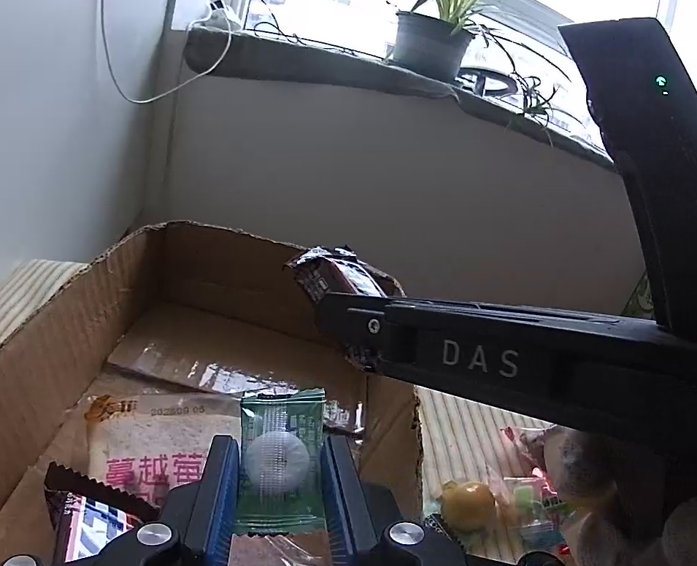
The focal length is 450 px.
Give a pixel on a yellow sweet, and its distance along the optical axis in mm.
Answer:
(468, 502), 208 mm

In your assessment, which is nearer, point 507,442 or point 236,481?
point 236,481

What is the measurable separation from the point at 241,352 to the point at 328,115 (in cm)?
52.6

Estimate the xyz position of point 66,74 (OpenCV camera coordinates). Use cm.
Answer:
(-24.4, -19.9, 31.7)

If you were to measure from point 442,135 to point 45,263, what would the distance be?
2.075ft

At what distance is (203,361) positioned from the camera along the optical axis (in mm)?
257

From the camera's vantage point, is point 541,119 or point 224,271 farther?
point 541,119

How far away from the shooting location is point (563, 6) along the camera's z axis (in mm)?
1316

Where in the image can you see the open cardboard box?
(140, 309)

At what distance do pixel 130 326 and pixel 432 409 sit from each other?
0.20 metres

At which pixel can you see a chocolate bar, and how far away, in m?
(92, 520), 0.100 m

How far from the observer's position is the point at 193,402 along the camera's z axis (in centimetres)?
17.5

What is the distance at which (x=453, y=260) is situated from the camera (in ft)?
2.79

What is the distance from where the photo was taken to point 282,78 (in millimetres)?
656

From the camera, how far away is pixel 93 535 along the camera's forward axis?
0.10 metres

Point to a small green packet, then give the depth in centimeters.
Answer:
[282, 462], 10.7 centimeters

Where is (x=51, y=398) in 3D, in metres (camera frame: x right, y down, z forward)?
(-0.142, 0.054, 0.177)

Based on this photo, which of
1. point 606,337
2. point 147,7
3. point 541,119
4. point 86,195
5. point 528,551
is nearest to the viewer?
point 606,337

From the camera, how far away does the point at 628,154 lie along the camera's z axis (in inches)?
3.25

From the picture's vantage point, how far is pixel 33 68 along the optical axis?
0.847ft

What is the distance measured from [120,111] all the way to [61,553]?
0.55 metres
